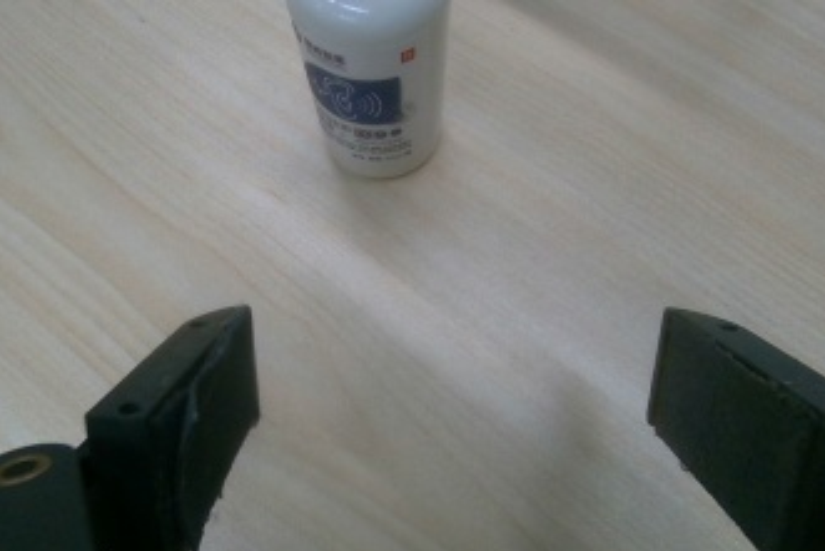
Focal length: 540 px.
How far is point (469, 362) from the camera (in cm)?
12.5
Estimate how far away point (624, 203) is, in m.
0.135
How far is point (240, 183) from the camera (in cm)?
14.0
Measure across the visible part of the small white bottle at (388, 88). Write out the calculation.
Real size ≈ 2.7 cm
Edge pixels: (312, 88), (442, 88)
Apparent size = 442 - 312 = 130 px
